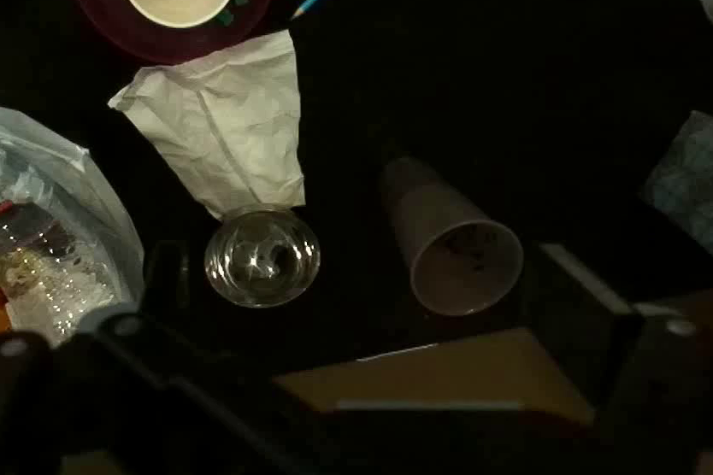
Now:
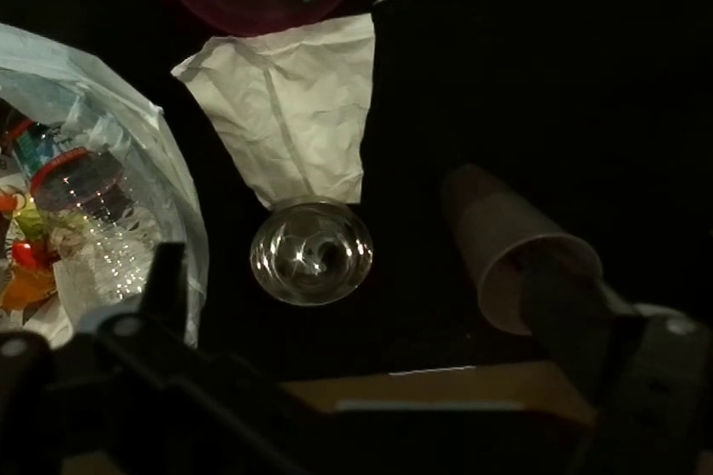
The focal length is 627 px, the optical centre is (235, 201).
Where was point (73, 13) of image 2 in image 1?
[7, 58]
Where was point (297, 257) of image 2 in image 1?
[252, 262]
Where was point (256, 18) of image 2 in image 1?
[181, 45]
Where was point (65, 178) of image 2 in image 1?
[4, 226]
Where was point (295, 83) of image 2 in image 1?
[227, 101]
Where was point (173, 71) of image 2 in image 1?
[109, 103]
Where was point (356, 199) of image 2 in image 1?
[301, 201]
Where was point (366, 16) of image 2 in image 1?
[283, 33]
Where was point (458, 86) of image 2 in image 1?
[381, 86]
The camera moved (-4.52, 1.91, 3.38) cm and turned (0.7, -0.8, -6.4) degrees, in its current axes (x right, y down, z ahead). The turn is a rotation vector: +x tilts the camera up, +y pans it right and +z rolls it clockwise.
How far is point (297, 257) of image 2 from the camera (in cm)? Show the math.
Same point in image 1: (252, 262)
Lens distortion: small
With the camera's turn undone = (252, 262) rotated by (-0.7, 0.8, 6.4) degrees = (253, 272)
Shift in x = 253 - 297 = -44 px
Pixels from centre = 253 - 235 = 18 px
Depth = (focal length * move right - pixels from centre * move ahead) / shift = (627 * (-4.52) - 18 * 3.38) / (-44) = (-2834.04 - 60.84) / (-44) = -2894.88 / (-44) = 65.8 cm
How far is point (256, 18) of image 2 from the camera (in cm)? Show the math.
Same point in image 1: (181, 45)
Lens distortion: small
With the camera's turn undone = (181, 45) rotated by (-0.7, 0.8, 6.4) degrees = (207, 49)
Shift in x = 207 - 256 = -49 px
Pixels from centre = 207 - 235 = -28 px
Depth = (focal length * move right - pixels from centre * move ahead) / shift = (627 * (-4.52) - (-28) * 3.38) / (-49) = (-2834.04 - (-94.64)) / (-49) = -2739.4 / (-49) = 55.9 cm
